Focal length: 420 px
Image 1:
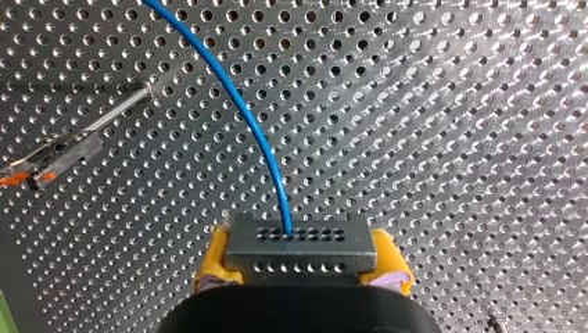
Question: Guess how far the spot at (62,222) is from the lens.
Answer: 432 mm

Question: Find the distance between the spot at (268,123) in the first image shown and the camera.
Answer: 358 mm

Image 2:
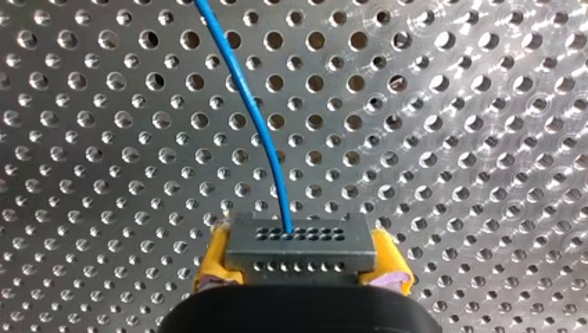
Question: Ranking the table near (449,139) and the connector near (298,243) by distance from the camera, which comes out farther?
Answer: the table

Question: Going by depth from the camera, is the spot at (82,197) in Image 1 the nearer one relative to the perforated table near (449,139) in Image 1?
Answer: no

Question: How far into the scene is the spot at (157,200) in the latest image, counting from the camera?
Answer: 243 mm

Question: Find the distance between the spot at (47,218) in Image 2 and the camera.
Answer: 251 mm

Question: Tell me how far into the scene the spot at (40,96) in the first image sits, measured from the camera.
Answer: 367 mm

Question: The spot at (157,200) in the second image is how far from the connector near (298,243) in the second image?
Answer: 155 mm

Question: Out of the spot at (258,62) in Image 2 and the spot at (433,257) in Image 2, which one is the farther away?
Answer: the spot at (433,257) in Image 2

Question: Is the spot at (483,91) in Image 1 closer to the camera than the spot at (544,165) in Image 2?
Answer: no

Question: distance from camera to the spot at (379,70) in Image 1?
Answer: 328 mm

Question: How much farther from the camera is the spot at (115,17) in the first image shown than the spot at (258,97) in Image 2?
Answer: 115 mm

